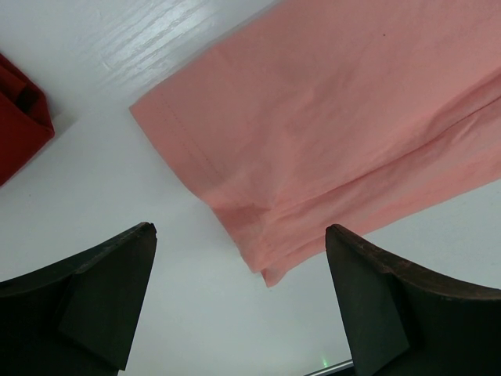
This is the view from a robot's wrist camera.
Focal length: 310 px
What lateral offset do the fingertips have to make up to be aligned with the dark red cloth at x=27, y=128 in cm?
12.6 centimetres to the left
Tell me how far into the scene the dark red cloth at x=27, y=128 sits, measured from the camera. I need it in cm.
17.7 centimetres
